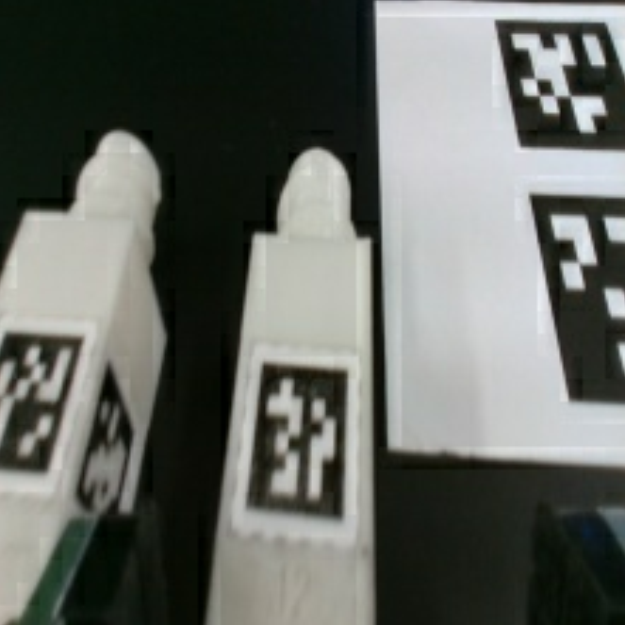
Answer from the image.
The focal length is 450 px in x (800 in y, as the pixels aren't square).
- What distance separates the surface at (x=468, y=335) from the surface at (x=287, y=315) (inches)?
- 2.5 inches.
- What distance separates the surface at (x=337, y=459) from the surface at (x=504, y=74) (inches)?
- 5.5 inches.
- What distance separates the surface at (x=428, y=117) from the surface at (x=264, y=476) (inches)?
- 4.7 inches.
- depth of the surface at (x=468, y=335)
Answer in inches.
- 5.5 inches.
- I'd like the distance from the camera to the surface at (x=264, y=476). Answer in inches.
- 3.6 inches.
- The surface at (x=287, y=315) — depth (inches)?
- 4.2 inches.
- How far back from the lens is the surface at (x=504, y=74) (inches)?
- 7.3 inches.
